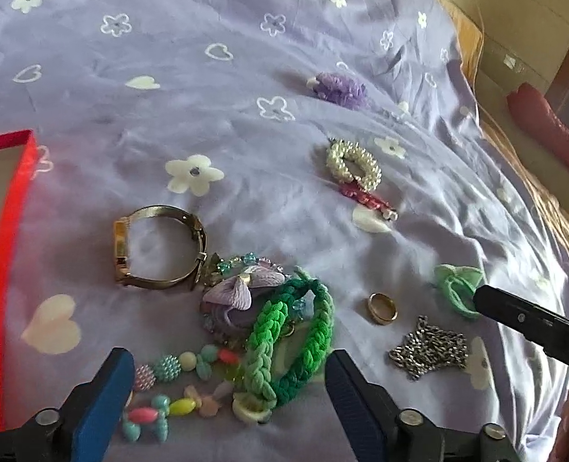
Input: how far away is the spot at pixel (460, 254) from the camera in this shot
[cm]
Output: 25.3
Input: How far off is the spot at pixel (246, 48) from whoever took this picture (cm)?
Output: 40.5
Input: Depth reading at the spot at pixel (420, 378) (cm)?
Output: 17.5
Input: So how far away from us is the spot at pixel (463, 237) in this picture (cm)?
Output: 26.9
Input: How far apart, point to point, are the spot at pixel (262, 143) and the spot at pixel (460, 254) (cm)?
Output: 20.1
